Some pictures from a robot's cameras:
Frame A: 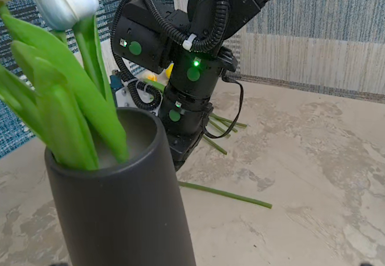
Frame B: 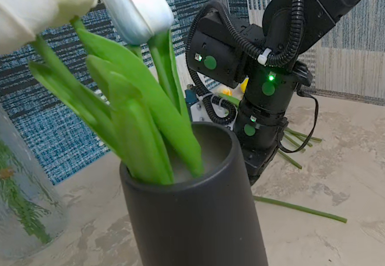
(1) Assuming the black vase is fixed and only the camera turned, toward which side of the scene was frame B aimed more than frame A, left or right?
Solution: Left
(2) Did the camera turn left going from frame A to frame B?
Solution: Yes
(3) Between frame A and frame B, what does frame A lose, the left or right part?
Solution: Left
